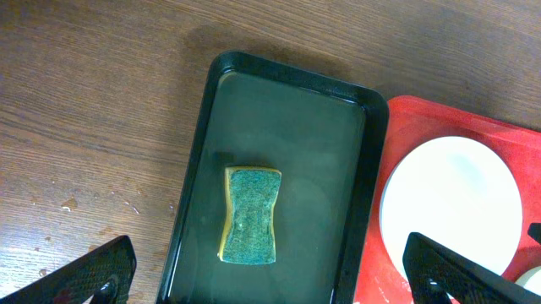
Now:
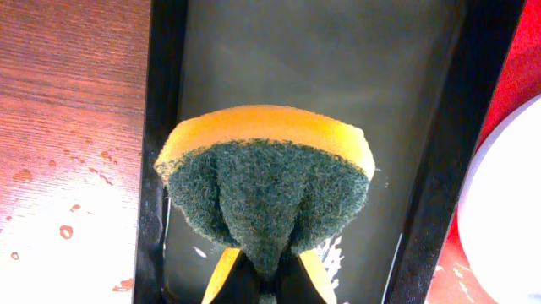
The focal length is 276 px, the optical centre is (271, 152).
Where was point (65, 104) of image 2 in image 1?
[117, 153]
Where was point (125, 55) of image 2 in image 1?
[166, 124]
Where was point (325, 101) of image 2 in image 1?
[291, 162]
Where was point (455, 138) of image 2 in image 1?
[366, 186]
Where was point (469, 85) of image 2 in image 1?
[371, 157]
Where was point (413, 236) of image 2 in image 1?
[347, 251]
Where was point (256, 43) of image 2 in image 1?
[252, 125]
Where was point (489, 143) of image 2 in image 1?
[387, 191]
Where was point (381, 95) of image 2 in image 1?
[325, 160]
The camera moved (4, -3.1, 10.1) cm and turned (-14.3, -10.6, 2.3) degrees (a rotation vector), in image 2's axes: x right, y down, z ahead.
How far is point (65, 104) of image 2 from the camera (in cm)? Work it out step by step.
Same point in image 1: (117, 153)
Lens distortion: small
With the camera's turn undone = (117, 153) rotated by (14.3, 10.6, -2.3) degrees = (174, 90)
Disparity in x = 174 - 65 = 109 px
Pixels from centre = 174 - 271 = -97 px
Depth = (focal length * move right - pixels from centre * move ahead) / disparity = (276 * 4 - (-97) * 10.1) / 109 = (1104 - (-979.7)) / 109 = 2083.7 / 109 = 19.1 cm
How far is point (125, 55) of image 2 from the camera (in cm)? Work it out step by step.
Same point in image 1: (166, 124)
Lens distortion: small
With the camera's turn undone = (166, 124) rotated by (14.3, 10.6, -2.3) degrees = (215, 58)
Disparity in x = 215 - 125 = 90 px
Pixels from centre = 215 - 271 = -56 px
Depth = (focal length * move right - pixels from centre * move ahead) / disparity = (276 * 4 - (-56) * 10.1) / 90 = (1104 - (-565.6)) / 90 = 1669.6 / 90 = 18.6 cm
